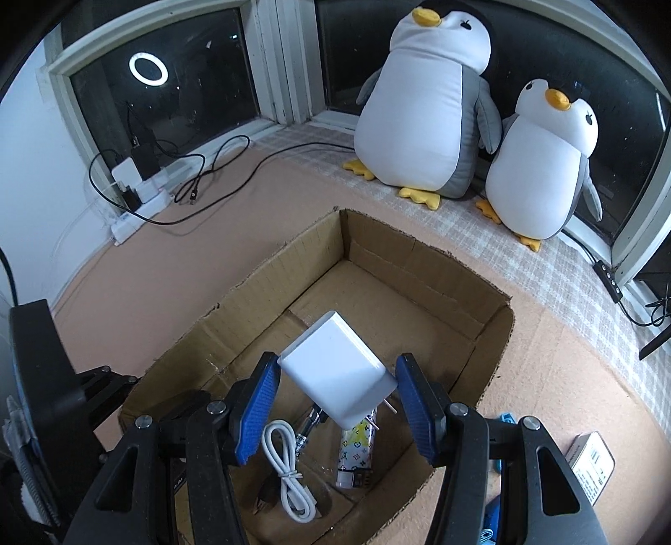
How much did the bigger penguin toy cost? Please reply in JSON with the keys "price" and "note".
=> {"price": null, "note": "The photo doesn't show what the penguin toy cost, so I can't tell."}
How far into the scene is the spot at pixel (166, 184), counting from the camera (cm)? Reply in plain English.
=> Its depth is about 37.1 centimeters.
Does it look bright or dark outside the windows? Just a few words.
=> Dark outside.
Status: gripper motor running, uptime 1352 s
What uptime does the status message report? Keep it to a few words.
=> 1352 s
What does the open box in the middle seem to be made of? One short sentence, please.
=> It seems to be made of brown corrugated cardboard.
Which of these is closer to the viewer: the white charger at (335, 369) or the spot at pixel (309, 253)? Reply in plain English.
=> The closer one is the white charger at (335, 369).
